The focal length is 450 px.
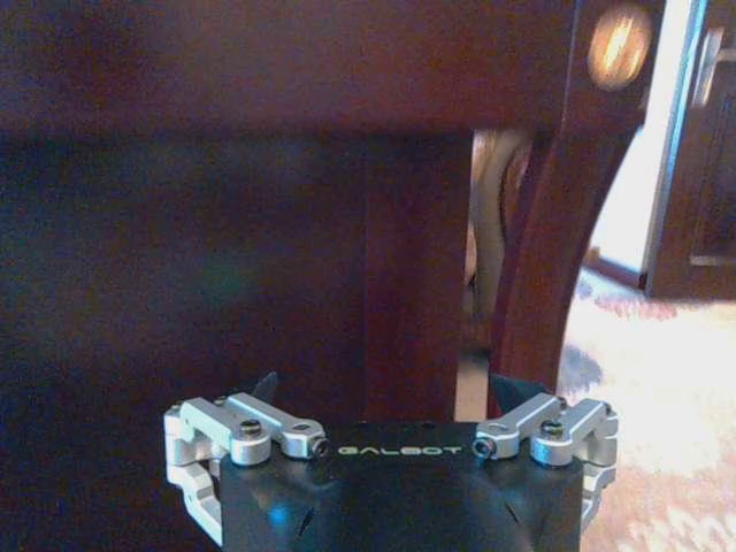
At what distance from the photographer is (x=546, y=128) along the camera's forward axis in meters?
0.342

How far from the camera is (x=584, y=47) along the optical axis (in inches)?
12.78

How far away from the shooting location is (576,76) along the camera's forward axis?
33.1 cm
